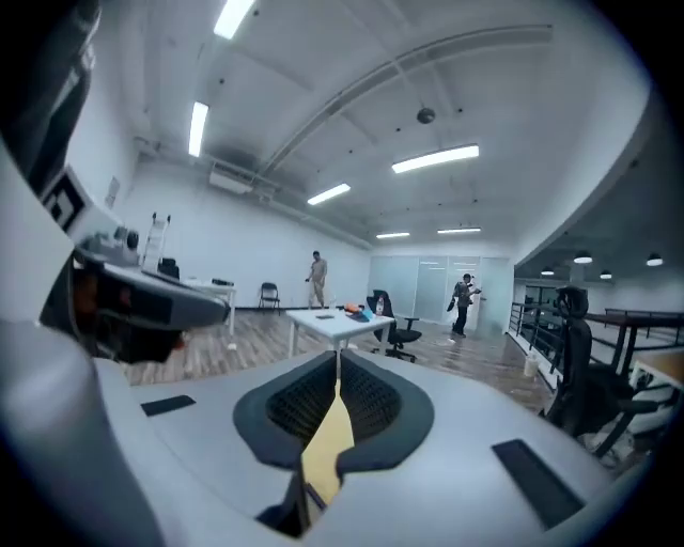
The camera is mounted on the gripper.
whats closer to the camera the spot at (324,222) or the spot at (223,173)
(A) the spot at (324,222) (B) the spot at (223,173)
(B) the spot at (223,173)
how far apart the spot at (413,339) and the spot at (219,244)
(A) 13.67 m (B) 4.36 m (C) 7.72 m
(B) 4.36 m
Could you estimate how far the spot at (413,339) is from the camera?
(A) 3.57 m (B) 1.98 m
(B) 1.98 m
